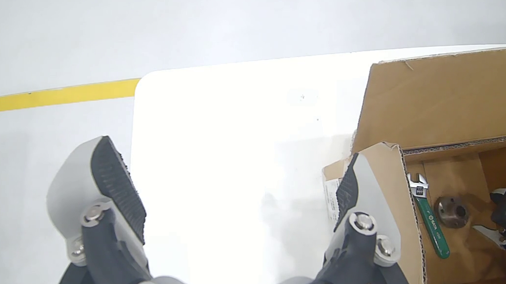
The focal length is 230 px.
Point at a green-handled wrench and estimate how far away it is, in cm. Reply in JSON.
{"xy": [419, 187], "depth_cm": 40.3}
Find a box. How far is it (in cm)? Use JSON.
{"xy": [467, 120], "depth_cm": 24.8}
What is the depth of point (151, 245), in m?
0.451
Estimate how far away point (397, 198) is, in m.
0.178
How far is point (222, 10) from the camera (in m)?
1.271
